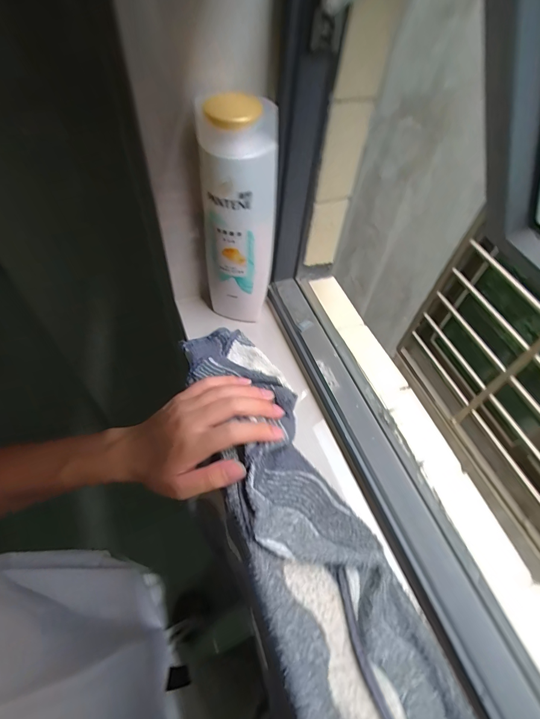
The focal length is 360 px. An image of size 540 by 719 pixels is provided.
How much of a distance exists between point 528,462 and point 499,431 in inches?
5.35

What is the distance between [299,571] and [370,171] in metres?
1.591

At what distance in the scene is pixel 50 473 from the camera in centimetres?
34.9

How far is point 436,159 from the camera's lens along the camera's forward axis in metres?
1.194

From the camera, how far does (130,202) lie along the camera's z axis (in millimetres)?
723

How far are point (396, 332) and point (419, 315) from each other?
0.568 feet

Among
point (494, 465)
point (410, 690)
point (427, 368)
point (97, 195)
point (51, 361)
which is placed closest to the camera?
point (410, 690)

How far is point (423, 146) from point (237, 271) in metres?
1.184

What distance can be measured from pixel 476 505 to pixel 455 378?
1295 millimetres

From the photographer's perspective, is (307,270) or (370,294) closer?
(307,270)

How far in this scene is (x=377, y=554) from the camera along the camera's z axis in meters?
0.272

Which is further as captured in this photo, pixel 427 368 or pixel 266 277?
pixel 427 368

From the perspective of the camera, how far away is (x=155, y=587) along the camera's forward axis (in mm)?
596

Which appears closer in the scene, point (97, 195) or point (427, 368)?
point (97, 195)

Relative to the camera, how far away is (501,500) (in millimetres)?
1327

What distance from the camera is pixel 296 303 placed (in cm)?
45.3

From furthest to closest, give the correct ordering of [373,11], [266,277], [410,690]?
[266,277] → [373,11] → [410,690]

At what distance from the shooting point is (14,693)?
0.701ft

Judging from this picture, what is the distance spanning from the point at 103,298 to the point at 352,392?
0.848 meters

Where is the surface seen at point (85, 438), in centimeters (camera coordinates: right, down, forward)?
(-19.1, 8.1, 37.2)

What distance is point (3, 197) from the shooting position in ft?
2.167

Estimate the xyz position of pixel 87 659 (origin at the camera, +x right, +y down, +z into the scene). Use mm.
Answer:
(-151, 248, 298)

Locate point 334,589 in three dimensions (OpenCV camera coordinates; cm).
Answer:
(5.0, 17.6, 27.6)
